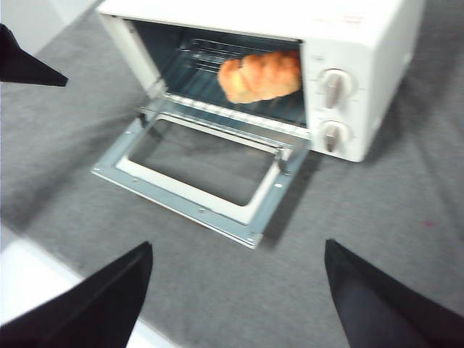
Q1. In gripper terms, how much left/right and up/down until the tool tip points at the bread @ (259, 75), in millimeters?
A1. 27 right, 38 up

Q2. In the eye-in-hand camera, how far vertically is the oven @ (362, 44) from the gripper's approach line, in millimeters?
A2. 73 up

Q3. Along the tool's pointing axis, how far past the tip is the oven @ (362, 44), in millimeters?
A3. 194

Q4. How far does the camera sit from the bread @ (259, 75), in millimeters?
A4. 402

